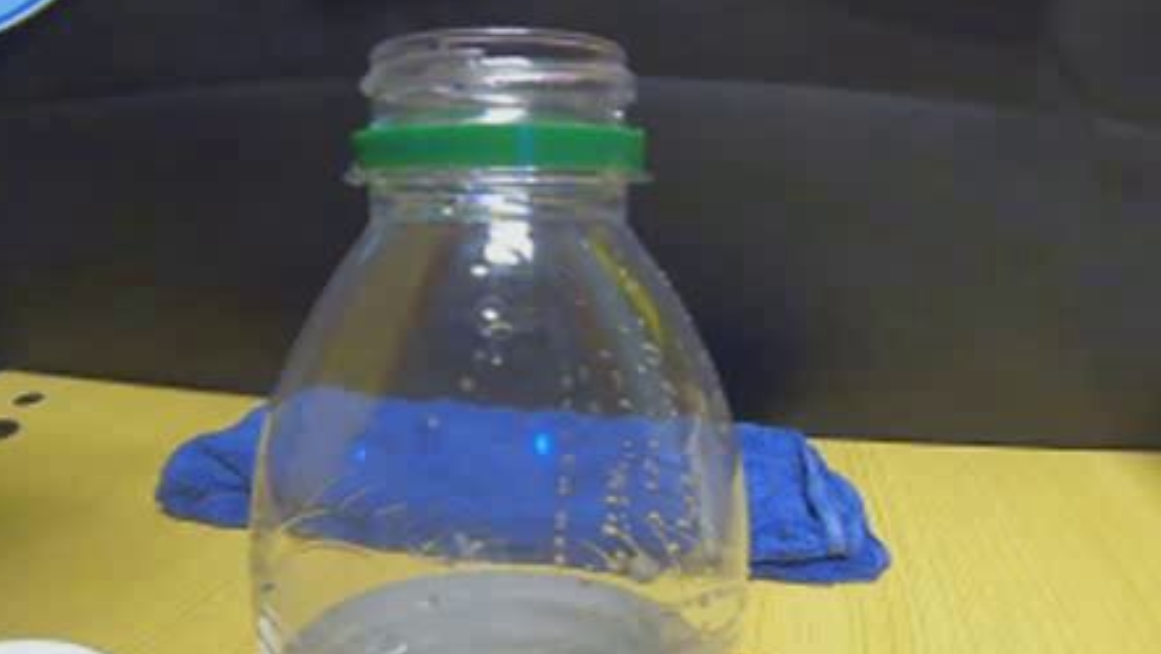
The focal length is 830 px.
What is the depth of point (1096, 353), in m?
0.42
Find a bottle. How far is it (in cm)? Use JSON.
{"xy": [497, 502], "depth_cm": 9.0}
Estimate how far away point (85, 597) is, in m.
0.33
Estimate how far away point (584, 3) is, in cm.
39.9
